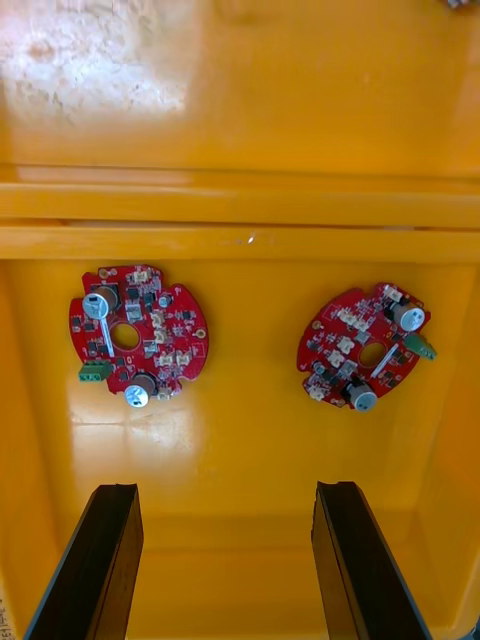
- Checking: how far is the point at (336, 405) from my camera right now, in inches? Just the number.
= 10.9
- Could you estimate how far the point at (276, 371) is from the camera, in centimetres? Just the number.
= 27.3
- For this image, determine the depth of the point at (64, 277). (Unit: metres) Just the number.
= 0.244
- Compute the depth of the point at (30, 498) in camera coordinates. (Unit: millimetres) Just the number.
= 282
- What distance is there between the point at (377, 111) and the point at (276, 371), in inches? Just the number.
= 6.7
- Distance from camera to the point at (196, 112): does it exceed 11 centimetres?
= yep
